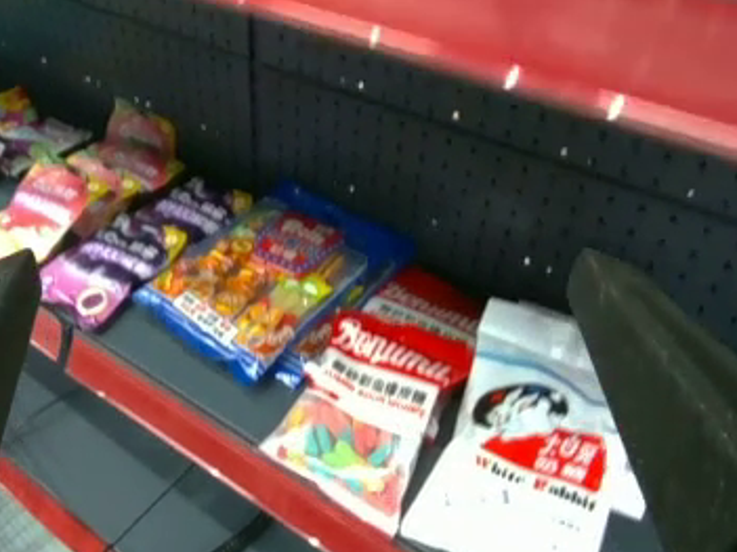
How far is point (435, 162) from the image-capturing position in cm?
69.4

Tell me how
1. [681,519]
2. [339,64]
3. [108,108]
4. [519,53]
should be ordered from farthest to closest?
[108,108], [339,64], [519,53], [681,519]

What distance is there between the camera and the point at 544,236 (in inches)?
26.72

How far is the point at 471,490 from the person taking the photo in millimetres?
543

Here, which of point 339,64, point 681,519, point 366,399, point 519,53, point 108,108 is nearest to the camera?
point 681,519

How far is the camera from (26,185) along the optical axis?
76.7 centimetres

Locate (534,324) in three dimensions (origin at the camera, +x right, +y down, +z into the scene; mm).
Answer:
(139, 43, 625)

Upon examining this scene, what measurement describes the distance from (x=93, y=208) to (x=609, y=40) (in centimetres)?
63.9

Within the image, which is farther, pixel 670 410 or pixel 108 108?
pixel 108 108

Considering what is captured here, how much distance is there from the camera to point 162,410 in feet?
1.991

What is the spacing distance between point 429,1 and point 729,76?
0.100 meters

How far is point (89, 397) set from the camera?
3.512 ft

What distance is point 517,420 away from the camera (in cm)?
57.1

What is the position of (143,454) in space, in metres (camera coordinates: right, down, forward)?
(-0.340, 0.274, 1.012)

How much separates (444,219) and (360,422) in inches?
9.69

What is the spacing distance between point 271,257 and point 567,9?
1.610 feet

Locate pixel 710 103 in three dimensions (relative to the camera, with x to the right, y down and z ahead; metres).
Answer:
(0.102, -0.052, 0.232)

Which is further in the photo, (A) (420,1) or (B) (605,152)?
(B) (605,152)

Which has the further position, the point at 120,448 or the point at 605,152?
the point at 120,448

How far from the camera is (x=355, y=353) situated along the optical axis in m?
0.613

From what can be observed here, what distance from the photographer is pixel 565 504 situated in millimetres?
536

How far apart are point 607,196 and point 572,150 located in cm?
5.0

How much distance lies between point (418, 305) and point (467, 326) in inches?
2.02
